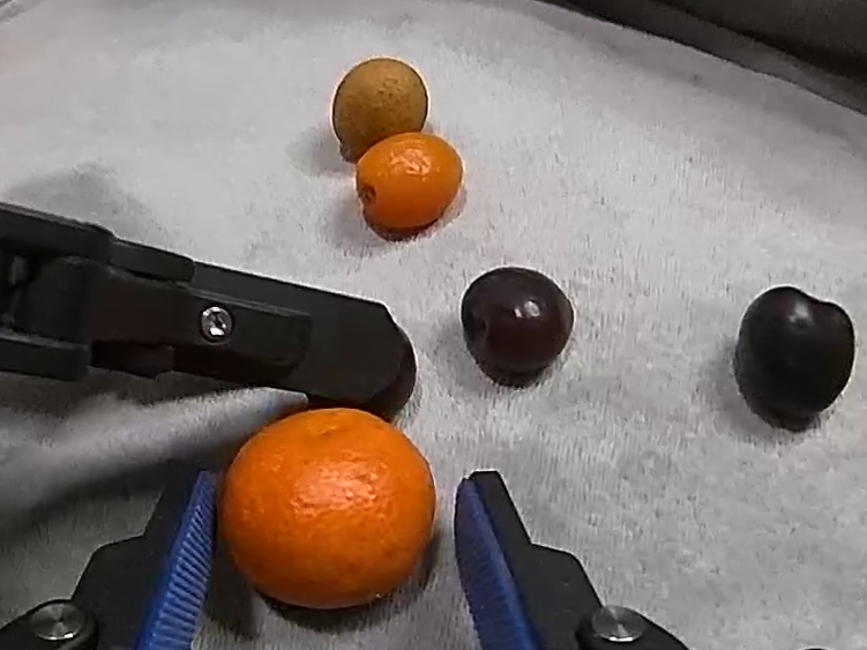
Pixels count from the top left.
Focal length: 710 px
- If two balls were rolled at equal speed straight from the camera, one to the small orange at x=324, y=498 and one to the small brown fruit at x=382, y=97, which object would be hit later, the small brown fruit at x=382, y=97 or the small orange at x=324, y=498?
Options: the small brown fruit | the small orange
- the small brown fruit
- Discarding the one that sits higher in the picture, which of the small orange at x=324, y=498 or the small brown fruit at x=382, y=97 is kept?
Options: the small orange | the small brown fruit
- the small orange
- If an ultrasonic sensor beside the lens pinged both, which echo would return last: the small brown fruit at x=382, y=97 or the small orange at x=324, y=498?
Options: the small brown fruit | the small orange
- the small brown fruit
